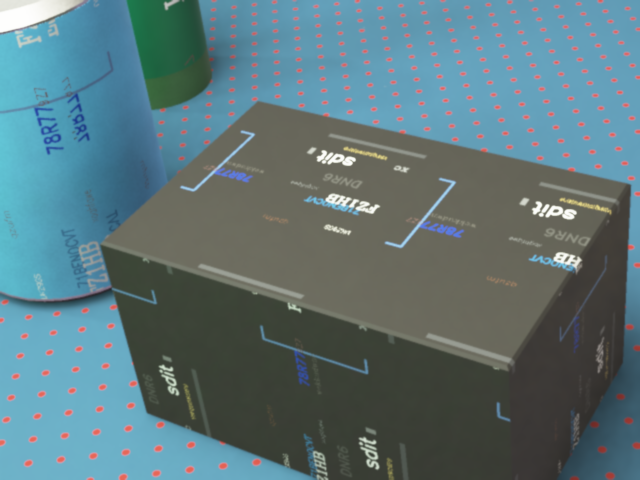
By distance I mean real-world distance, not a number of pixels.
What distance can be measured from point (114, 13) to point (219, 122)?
0.129 m

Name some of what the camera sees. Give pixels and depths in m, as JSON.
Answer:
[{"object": "box", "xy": [375, 301], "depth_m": 0.309}]

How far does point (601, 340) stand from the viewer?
1.144ft

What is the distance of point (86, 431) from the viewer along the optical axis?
0.380 m

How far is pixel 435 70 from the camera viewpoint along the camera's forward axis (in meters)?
0.528

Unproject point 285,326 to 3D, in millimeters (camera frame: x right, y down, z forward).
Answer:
(-9, 22, 320)

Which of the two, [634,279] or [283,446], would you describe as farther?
[634,279]

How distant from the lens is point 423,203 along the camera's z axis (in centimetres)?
33.9

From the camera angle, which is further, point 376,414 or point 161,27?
point 161,27

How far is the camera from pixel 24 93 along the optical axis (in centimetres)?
37.8

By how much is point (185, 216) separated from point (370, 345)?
0.237 ft

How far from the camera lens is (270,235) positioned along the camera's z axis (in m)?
0.336

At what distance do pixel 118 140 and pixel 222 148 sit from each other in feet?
0.160

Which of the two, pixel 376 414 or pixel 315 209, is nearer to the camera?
pixel 376 414

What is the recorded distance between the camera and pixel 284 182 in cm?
35.5

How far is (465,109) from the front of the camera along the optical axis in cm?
50.1

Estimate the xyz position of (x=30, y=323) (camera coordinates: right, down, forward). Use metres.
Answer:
(-0.099, 0.028, 0.424)

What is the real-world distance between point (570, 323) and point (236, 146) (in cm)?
11.5
